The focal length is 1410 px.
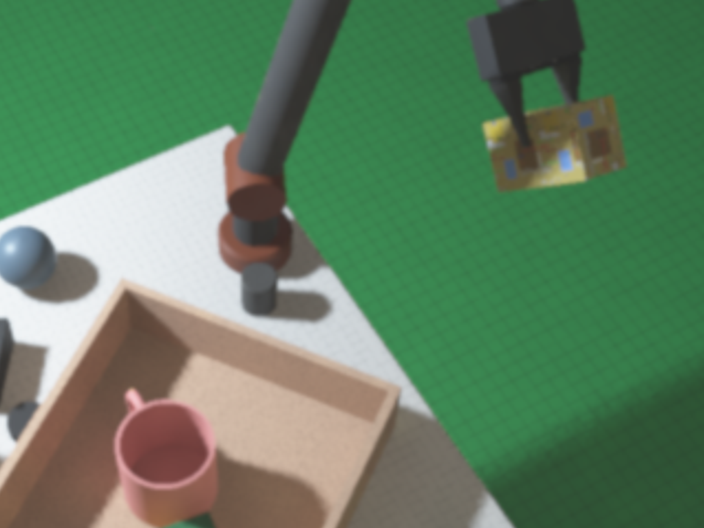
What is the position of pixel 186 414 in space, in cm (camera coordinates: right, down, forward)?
(-15.4, 14.0, 130.3)

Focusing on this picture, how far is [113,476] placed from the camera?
1.34 metres

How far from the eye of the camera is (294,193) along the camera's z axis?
2.54 m

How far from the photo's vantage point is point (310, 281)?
58.60 inches

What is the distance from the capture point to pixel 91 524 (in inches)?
51.59

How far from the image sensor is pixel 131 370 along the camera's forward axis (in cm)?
141.1

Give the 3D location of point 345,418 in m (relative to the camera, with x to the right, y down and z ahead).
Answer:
(-0.006, 0.153, 1.392)

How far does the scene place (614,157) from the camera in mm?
1375

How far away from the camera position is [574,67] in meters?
1.42

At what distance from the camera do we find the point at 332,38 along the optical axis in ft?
4.06

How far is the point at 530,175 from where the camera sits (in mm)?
1399
